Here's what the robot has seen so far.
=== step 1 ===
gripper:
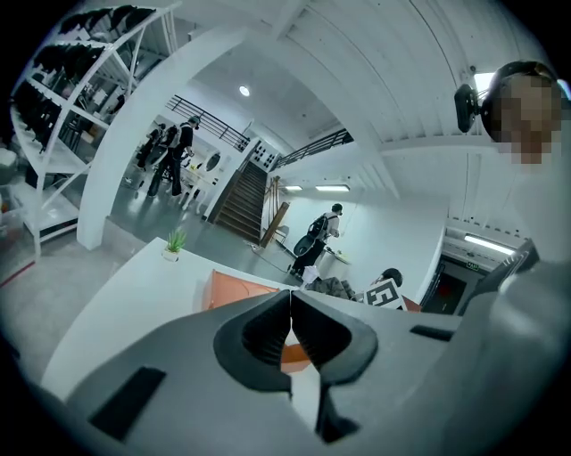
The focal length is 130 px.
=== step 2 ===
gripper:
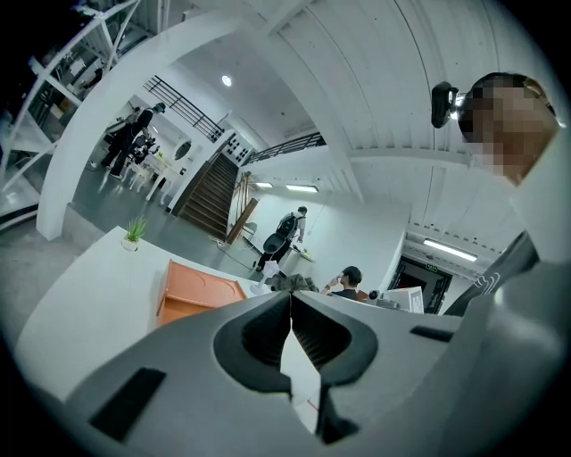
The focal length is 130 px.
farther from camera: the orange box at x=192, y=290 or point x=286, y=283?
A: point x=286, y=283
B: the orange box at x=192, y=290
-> A
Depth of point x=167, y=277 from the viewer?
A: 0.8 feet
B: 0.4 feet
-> A
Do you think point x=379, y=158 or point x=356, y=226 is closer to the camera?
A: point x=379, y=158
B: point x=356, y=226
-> A
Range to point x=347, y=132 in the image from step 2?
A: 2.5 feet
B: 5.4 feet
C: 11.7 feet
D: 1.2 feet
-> B
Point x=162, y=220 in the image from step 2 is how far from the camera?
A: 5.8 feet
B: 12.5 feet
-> A
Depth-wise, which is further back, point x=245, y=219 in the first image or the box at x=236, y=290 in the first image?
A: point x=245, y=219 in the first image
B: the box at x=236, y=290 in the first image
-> A
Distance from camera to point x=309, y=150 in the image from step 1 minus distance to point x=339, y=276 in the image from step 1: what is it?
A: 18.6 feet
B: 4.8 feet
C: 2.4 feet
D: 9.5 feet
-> B
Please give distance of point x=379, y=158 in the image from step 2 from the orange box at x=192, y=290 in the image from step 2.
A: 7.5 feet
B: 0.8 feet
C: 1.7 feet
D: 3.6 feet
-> A
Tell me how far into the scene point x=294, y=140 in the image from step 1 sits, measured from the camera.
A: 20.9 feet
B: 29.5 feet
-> A
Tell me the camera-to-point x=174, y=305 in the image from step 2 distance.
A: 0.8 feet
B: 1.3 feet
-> A
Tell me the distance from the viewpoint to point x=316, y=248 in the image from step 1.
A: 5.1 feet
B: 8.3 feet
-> B
